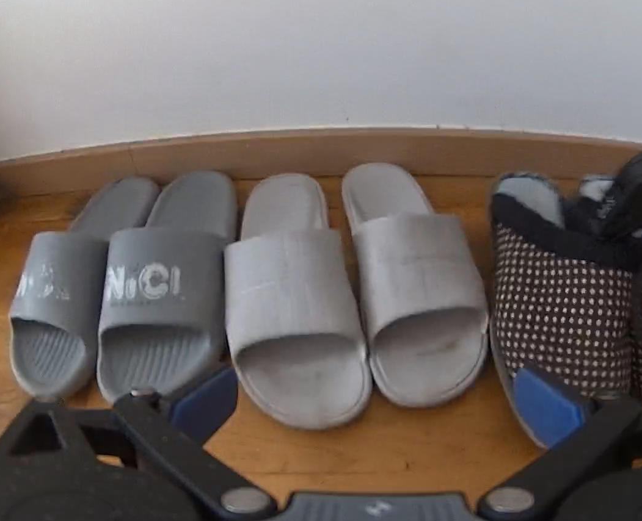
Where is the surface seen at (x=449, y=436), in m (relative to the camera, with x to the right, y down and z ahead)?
(0.087, 0.124, 0.286)

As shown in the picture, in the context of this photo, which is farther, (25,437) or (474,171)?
(474,171)

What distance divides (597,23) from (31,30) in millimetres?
551

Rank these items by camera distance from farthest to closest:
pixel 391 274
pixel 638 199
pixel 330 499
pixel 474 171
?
pixel 474 171 > pixel 391 274 > pixel 638 199 > pixel 330 499

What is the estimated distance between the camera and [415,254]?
1.026 feet

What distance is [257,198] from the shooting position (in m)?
0.420

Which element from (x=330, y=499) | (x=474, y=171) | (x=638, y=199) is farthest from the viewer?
(x=474, y=171)

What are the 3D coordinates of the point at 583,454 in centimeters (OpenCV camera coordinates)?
(4.6, 3.5, 6.4)

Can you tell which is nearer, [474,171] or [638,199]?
[638,199]

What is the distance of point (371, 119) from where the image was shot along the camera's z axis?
1.394 ft

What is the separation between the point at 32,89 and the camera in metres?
0.392

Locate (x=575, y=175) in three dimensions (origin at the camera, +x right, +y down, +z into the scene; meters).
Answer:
(0.282, -0.097, 0.436)

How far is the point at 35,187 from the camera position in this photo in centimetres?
47.3

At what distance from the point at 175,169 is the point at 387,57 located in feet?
0.814

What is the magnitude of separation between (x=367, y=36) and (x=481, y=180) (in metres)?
0.193

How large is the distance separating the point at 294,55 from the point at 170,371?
287mm

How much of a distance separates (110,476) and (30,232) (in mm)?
489

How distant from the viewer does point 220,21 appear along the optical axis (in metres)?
0.355

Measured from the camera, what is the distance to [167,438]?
79 millimetres

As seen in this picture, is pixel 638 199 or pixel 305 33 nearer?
pixel 638 199

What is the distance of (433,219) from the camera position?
1.080ft

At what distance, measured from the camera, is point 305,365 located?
0.301m

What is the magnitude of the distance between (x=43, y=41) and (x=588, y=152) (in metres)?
0.592
